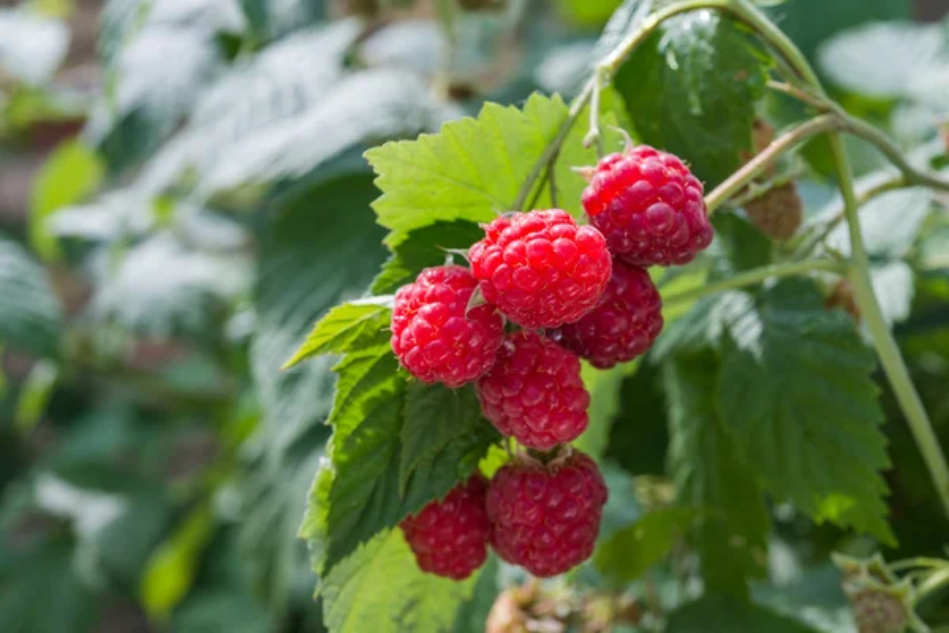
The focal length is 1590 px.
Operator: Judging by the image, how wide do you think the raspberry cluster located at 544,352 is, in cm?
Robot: 3.6cm wide.
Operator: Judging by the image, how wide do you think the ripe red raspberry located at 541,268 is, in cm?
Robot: 2.0cm wide.
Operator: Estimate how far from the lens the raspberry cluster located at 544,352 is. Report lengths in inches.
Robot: Depth: 9.3in.
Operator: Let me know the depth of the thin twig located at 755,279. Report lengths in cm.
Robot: The depth is 26.4cm.
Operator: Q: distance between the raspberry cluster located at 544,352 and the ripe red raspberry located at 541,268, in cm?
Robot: approx 1.9cm
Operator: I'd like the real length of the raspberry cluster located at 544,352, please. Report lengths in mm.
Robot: Approximately 68mm.
